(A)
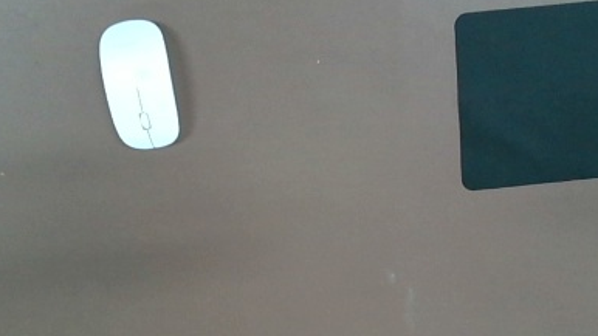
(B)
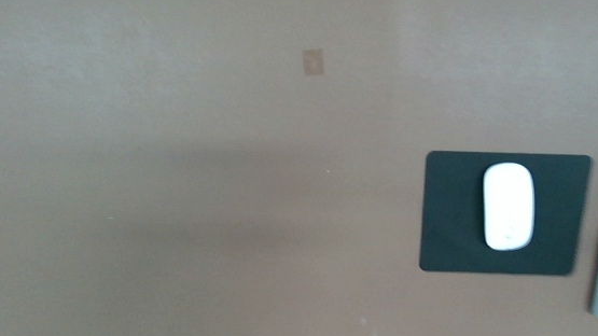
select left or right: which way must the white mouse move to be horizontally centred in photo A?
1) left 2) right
2)
